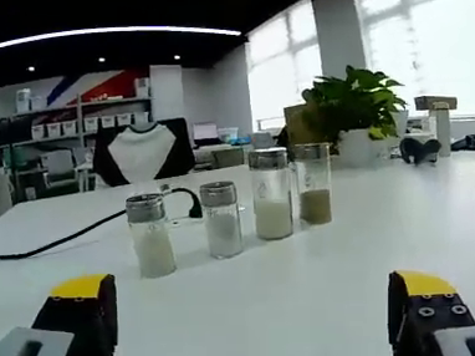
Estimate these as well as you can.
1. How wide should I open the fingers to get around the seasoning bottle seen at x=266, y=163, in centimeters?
5.0 centimeters
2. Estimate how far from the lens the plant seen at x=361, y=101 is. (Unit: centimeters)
81.0 centimeters
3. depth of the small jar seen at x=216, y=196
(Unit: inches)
11.7 inches
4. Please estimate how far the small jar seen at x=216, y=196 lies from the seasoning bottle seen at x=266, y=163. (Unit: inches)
3.1 inches
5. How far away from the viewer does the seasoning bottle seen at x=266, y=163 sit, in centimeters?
33.5 centimeters
